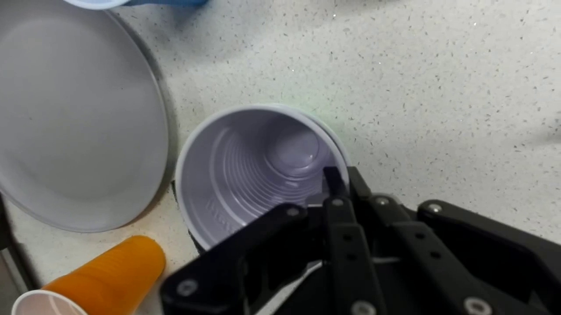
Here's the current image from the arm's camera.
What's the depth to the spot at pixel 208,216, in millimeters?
about 193 millimeters

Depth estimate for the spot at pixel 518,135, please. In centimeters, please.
about 26.4 centimeters

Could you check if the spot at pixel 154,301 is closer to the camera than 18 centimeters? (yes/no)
yes

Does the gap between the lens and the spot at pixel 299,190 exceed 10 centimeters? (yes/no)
yes

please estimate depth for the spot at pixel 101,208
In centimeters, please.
about 37.0 centimeters

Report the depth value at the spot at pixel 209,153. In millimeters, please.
about 194 millimeters

